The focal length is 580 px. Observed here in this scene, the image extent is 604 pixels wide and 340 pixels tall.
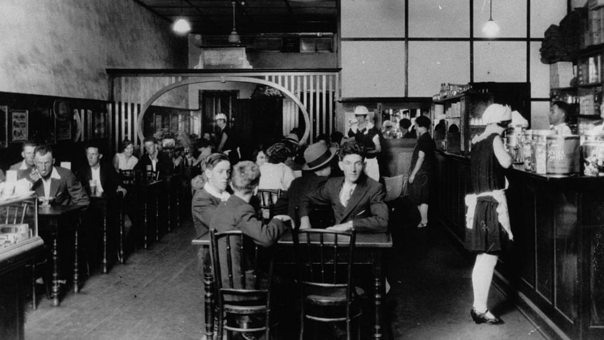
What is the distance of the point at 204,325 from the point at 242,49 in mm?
10022

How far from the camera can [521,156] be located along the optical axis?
5.03m

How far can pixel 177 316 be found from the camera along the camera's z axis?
4847mm

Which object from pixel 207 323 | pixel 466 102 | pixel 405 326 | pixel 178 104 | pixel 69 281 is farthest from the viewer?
pixel 178 104

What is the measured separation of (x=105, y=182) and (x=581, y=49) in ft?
23.7

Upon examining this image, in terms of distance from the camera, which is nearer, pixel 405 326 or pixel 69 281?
pixel 405 326

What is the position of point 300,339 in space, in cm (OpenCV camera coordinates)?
(-1, 111, 376)

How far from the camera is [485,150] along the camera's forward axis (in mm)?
4524

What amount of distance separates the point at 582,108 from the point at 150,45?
8394 millimetres

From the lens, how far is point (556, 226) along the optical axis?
4.13 m

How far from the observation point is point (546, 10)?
10062mm

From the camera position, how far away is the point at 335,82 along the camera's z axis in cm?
1110

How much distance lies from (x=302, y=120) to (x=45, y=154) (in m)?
8.97

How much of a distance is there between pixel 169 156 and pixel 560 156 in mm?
6424

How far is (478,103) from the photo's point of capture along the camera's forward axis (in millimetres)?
8024

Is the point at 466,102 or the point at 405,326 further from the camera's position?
the point at 466,102

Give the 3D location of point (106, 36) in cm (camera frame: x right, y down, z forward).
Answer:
(-334, -228, 983)

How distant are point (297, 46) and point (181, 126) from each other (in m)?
3.54

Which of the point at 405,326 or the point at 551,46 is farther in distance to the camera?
the point at 551,46

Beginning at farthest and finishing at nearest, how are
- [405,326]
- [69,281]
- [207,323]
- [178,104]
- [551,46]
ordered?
[178,104] > [551,46] > [69,281] > [405,326] > [207,323]

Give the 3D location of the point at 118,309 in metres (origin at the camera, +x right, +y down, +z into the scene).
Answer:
(-1.60, 1.21, 5.01)

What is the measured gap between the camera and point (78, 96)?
8703 mm

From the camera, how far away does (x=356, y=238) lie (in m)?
3.87
